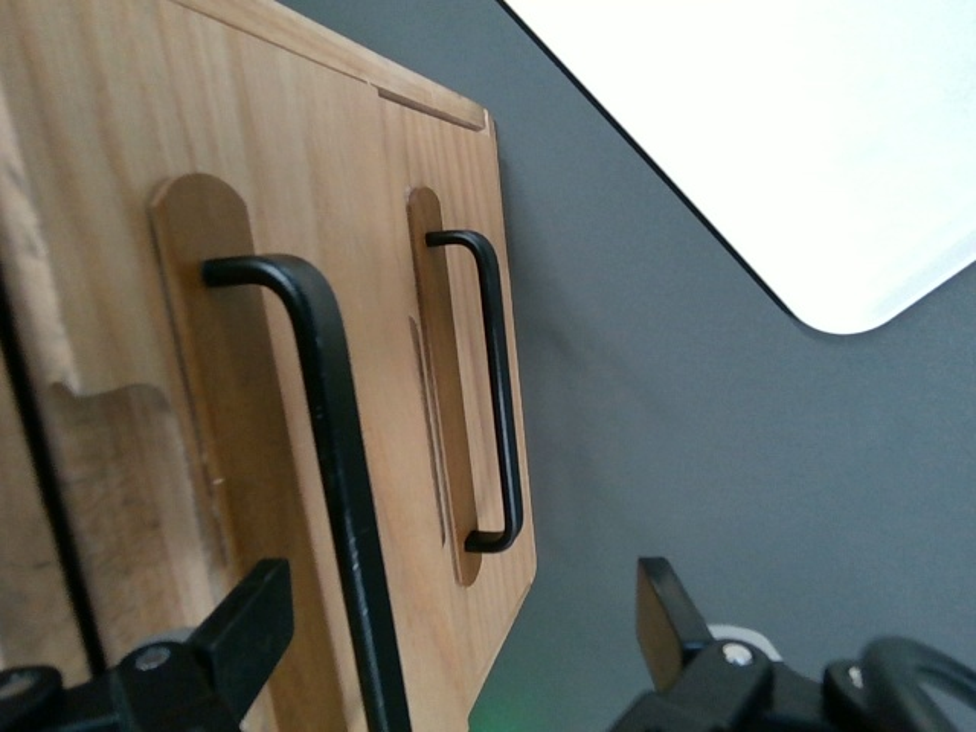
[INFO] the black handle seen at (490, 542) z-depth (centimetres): 31.3
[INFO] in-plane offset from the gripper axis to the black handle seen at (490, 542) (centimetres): right: 0.6 / down: 6.0
